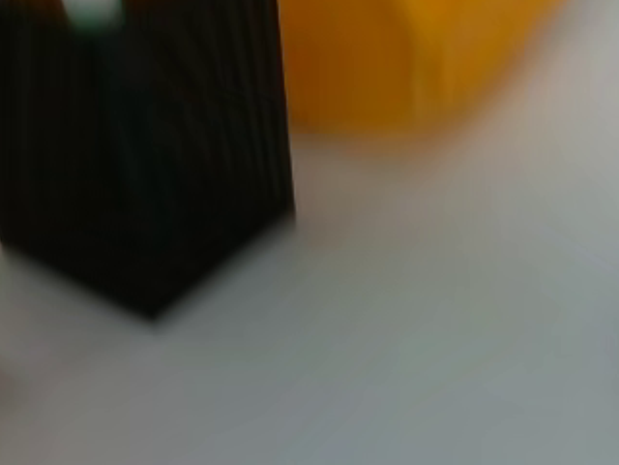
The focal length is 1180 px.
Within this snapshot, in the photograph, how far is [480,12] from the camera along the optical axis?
0.416 meters

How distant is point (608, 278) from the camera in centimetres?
36.9

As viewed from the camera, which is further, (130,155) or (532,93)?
(532,93)

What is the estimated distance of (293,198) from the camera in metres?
0.402

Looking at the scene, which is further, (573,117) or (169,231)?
(573,117)

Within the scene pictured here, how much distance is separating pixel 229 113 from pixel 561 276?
0.380 ft

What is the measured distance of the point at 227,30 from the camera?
0.339 m

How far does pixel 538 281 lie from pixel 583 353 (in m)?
0.033

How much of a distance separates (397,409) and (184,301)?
8.0 centimetres

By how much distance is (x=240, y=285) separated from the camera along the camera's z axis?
14.78 inches

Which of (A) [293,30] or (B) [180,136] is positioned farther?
(A) [293,30]

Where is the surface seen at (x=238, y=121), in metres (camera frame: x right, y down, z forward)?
(-0.021, -0.033, 0.360)

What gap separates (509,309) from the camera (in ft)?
1.181

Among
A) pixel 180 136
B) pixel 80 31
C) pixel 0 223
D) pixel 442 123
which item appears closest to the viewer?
pixel 80 31

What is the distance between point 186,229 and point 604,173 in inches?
5.95

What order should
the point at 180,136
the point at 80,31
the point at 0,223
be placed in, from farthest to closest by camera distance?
1. the point at 0,223
2. the point at 180,136
3. the point at 80,31

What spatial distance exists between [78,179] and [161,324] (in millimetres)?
51

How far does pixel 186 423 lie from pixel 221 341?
0.107 feet

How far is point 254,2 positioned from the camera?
0.344 metres

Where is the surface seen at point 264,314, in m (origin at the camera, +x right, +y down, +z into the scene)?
(-0.014, 0.025, 0.364)

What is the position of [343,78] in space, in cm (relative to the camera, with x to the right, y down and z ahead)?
(1.2, -5.4, 42.2)

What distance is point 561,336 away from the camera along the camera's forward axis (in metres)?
0.350

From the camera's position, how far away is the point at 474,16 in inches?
16.23
